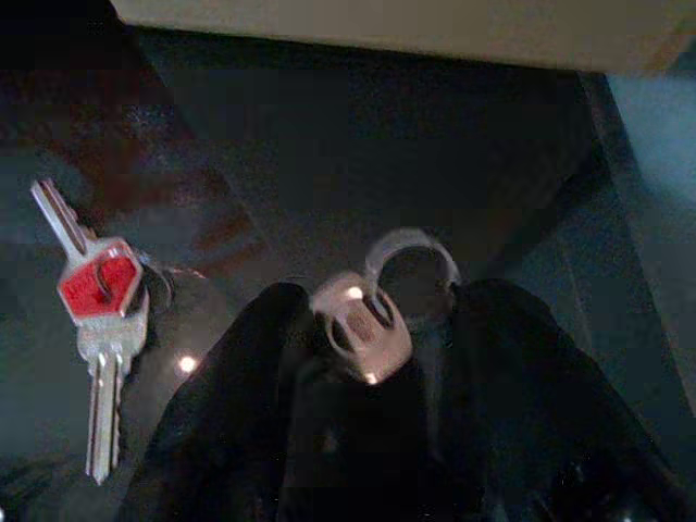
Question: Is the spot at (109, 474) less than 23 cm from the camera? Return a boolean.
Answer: True

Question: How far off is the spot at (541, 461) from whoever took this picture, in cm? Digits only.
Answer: 6.0

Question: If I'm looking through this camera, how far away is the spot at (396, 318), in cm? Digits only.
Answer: 10.0

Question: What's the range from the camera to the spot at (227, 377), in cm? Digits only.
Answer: 6.8

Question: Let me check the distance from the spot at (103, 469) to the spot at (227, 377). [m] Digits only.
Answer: 0.061

